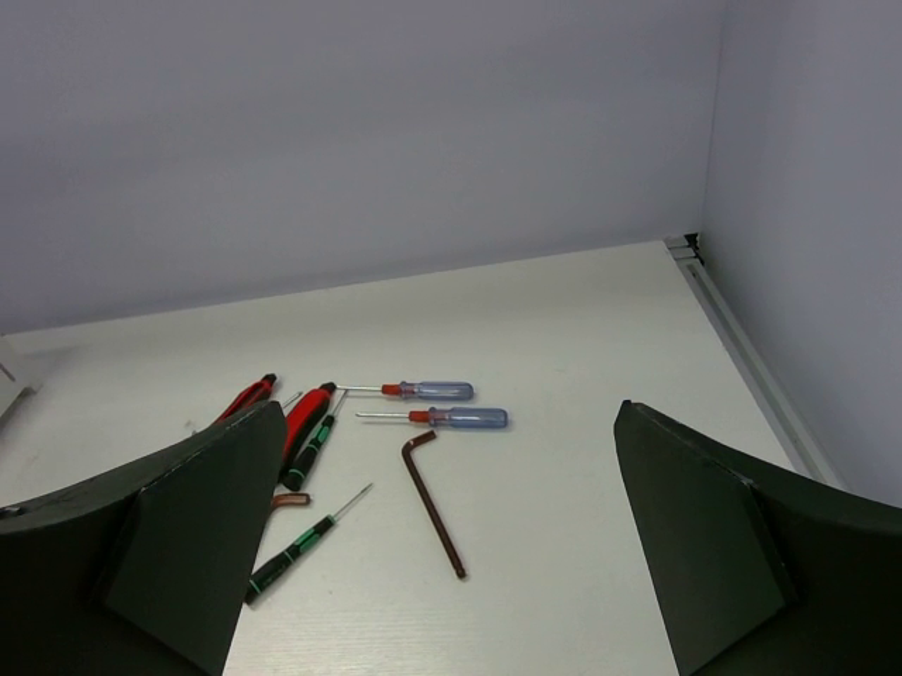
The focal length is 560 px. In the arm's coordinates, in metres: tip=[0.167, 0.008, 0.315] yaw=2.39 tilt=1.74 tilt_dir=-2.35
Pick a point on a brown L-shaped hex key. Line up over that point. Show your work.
Brown L-shaped hex key: pixel (430, 435)
Going straight down, the gripper lands: below the picture
Offset right in the picture ≈ -0.078 m
Offset up in the picture ≈ 0.272 m
Picture right, in the arm's axes = (cos(yaw), sin(yaw)) = (cos(2.39), sin(2.39)) = (-0.731, 0.683)
Picture up, in the arm's axes = (-sin(yaw), cos(yaw)) = (-0.683, -0.731)
Move = offset right * picture right + offset up * picture up = -0.078 * (-0.731, 0.683) + 0.272 * (-0.683, -0.731) = (-0.129, -0.252) m
Target = tip + move = (0.167, 0.008) + (-0.129, -0.252) = (0.038, -0.244) m
Distance to move = sqrt((-0.129)^2 + (-0.252)^2) = 0.283 m
Lined up before the move (within 0.02 m)? 0.283 >= 0.02, so no
